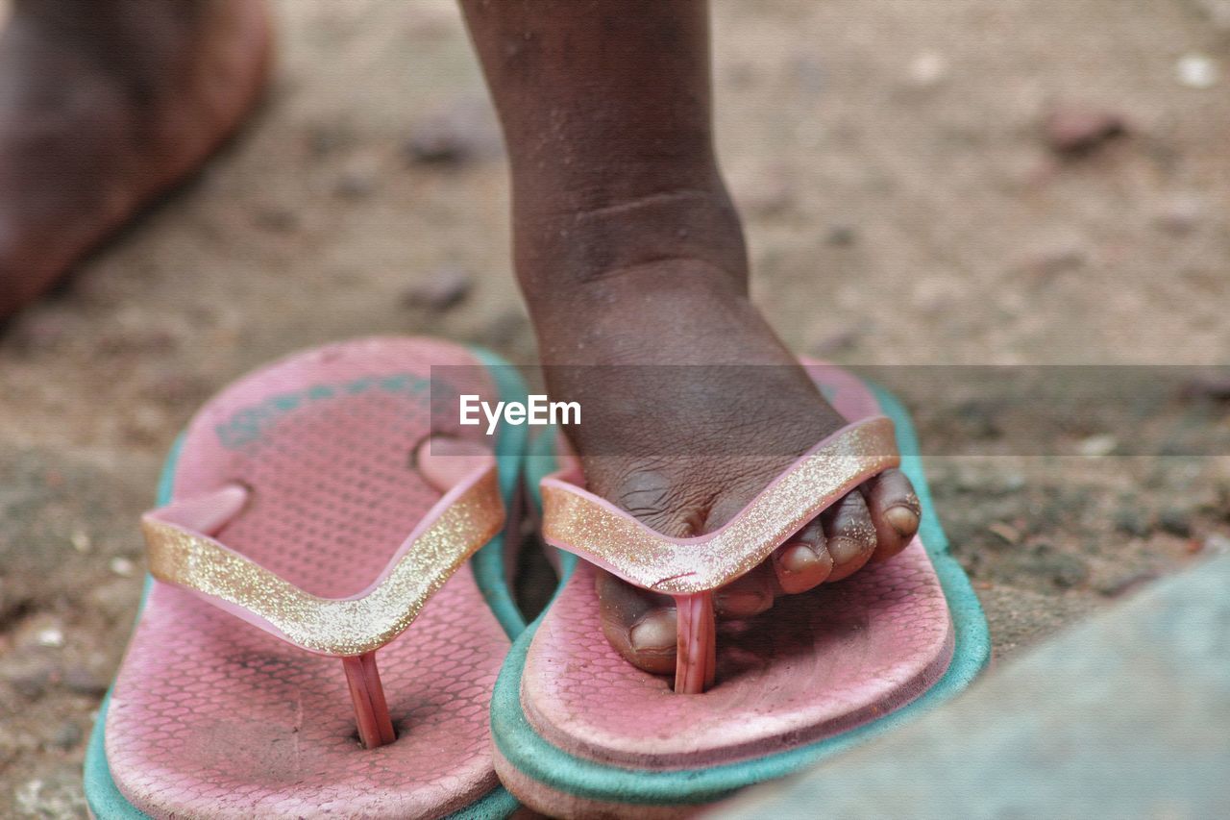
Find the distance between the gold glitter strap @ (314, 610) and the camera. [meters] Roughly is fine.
0.26
